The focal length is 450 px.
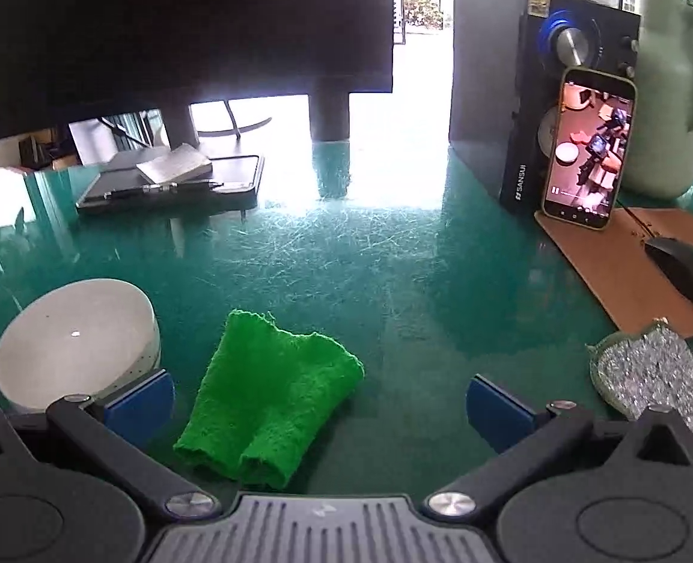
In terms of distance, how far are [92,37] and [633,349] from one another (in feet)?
1.903

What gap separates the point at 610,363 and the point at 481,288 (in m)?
0.124

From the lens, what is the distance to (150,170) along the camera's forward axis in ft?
1.635

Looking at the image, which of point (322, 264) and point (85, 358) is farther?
point (322, 264)

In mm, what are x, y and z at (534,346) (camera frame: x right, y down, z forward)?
(135, 47, 298)

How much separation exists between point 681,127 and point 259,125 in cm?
73.3

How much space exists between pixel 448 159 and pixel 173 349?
42.5cm

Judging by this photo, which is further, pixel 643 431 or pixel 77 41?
pixel 77 41

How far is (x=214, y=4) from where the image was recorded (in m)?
0.370

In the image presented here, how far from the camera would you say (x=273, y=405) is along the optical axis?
242mm

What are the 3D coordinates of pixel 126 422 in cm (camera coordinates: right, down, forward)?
(-5.6, 3.7, 10.2)

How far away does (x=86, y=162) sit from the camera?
175.7 centimetres

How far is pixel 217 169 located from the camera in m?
0.509

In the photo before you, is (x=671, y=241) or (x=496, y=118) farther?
(x=496, y=118)

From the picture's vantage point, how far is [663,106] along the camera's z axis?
1.304ft

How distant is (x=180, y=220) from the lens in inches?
17.36

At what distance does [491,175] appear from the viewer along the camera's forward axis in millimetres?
475

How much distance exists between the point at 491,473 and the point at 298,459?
0.160 meters

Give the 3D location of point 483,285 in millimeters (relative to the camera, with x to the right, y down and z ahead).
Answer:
(112, 3, 353)

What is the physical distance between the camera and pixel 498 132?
0.439 meters

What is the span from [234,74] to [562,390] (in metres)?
0.419

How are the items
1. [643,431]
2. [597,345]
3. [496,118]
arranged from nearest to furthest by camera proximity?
[643,431] < [597,345] < [496,118]

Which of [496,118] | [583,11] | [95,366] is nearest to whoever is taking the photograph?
[95,366]
